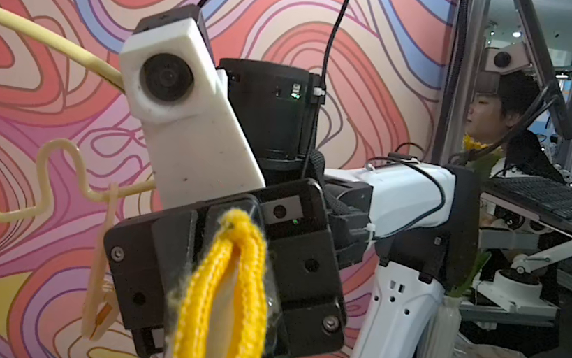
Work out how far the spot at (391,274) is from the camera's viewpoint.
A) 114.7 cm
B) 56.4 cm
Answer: B
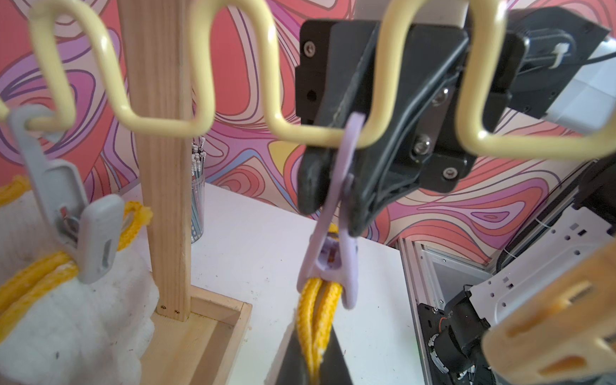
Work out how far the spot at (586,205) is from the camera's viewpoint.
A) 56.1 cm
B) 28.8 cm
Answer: B
